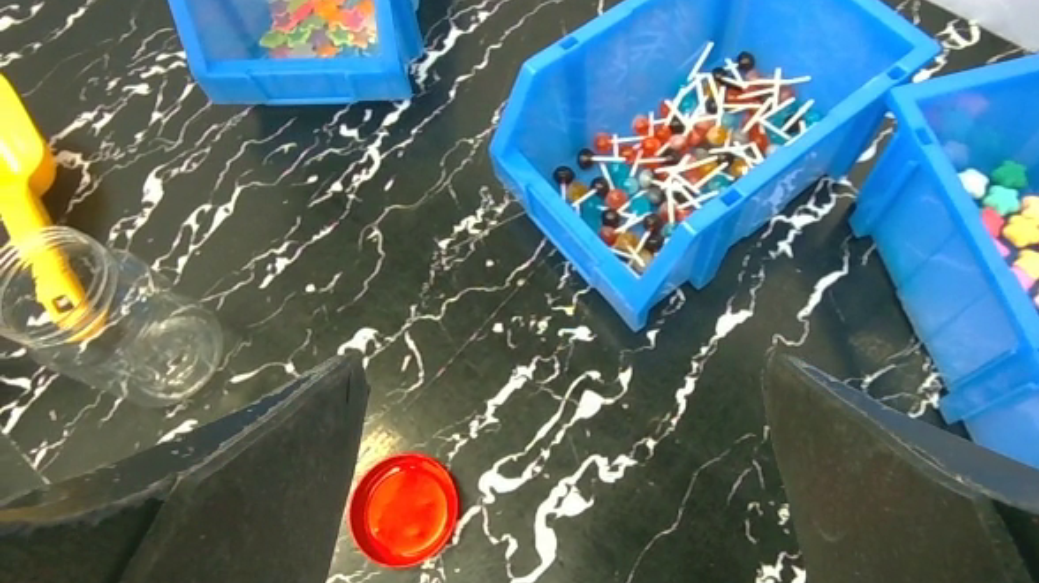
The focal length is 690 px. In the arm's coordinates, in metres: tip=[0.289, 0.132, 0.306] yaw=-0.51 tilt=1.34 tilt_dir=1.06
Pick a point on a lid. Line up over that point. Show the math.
Lid: pixel (407, 502)
Spot straight below the gripper: (577, 536)
Gap right in the image ≈ -0.103 m
Gap up in the image ≈ 0.019 m
Image right, in the arm's axes = (cos(yaw), sin(yaw)) = (cos(-0.51), sin(-0.51)) = (0.873, -0.488)
Image up, in the arm's axes = (-sin(yaw), cos(yaw)) = (0.488, 0.873)
Move = gap right × image right + gap up × image up = -0.103 × (0.873, -0.488) + 0.019 × (0.488, 0.873) = (-0.081, 0.067) m
Target = tip + move = (0.289, 0.132) + (-0.081, 0.067) = (0.208, 0.199) m
Distance to move = √((-0.081)² + 0.067²) = 0.105 m
Lined up before the move (within 0.02 m)? 0.105 ≥ 0.02, so no
